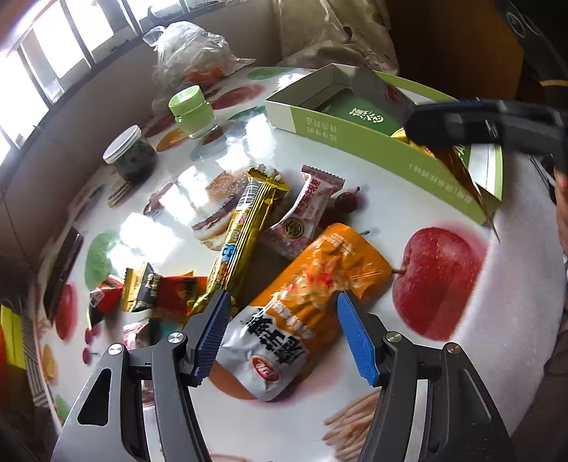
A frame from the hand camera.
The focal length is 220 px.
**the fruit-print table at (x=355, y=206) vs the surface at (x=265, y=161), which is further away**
The surface at (x=265, y=161)

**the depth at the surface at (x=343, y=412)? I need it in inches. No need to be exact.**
4in

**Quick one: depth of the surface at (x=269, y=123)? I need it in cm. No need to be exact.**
24cm

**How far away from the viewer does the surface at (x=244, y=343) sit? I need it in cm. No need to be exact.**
11cm

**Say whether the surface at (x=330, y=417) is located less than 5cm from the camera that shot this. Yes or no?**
No

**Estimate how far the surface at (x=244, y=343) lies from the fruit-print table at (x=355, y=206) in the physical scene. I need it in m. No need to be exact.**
0.12m

